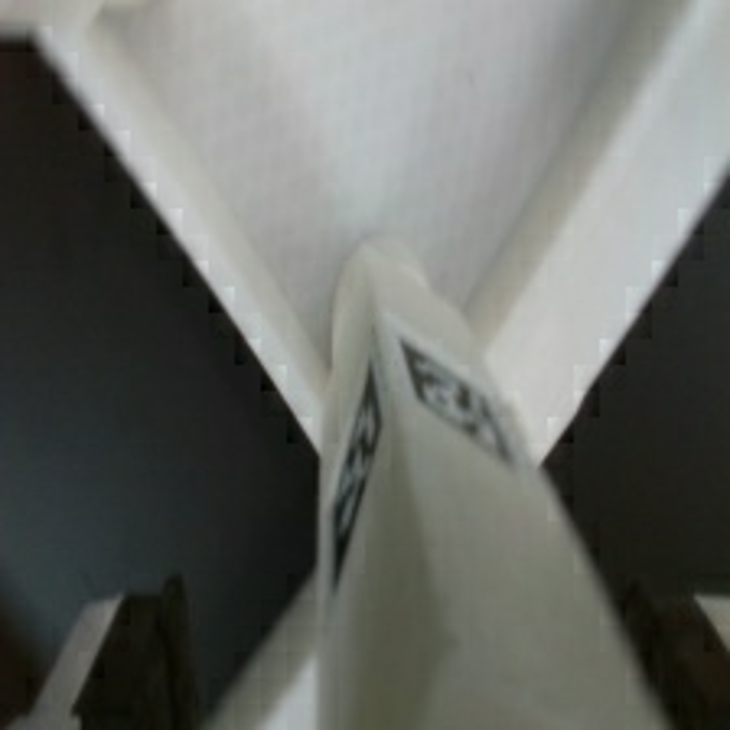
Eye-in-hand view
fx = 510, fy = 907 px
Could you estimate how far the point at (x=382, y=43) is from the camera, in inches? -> I'd say 6.2in.
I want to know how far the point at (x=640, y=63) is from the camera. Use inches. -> 5.6in from the camera.
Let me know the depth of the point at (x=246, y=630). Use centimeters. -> It's 18.9cm away.
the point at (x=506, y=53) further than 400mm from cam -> no
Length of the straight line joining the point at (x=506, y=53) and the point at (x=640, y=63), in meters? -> I get 0.038m.
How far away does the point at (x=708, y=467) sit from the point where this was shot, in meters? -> Maybe 0.196m.
